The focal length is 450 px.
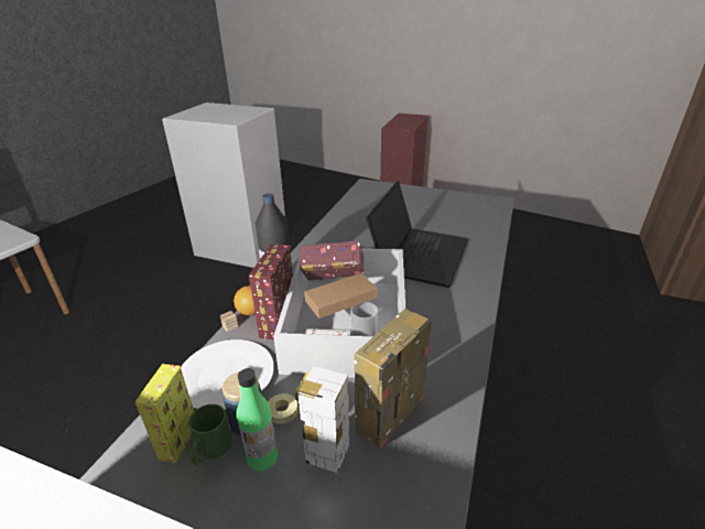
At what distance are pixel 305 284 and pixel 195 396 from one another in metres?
0.470

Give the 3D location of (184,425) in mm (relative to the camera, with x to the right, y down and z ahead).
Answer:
(-338, 325, 896)

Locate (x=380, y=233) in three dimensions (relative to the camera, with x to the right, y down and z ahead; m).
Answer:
(0.089, -0.100, 1.411)

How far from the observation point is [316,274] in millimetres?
1231

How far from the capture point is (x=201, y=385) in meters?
1.038

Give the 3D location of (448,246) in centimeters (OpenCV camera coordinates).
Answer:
(33.5, -6.3, 154.9)

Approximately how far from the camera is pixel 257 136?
249.7cm

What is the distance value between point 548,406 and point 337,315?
3.760ft

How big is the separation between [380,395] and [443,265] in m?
0.720

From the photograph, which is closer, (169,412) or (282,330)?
(169,412)

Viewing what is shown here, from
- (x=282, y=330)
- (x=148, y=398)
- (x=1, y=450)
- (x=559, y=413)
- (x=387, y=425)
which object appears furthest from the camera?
(x=559, y=413)

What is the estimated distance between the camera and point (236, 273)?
8.949ft

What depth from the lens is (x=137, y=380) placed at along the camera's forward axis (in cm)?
200.4

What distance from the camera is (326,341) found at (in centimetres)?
100.2

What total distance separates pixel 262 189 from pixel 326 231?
1126 mm

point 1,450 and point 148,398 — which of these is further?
point 148,398

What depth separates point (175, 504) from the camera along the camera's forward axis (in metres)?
0.806

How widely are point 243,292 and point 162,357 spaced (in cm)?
114.8

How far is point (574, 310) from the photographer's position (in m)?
2.395

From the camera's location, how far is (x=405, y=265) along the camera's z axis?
144.9cm

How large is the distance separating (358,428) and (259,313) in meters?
0.392

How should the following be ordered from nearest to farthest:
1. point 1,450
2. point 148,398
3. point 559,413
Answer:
point 1,450 < point 148,398 < point 559,413

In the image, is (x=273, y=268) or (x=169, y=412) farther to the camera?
(x=273, y=268)
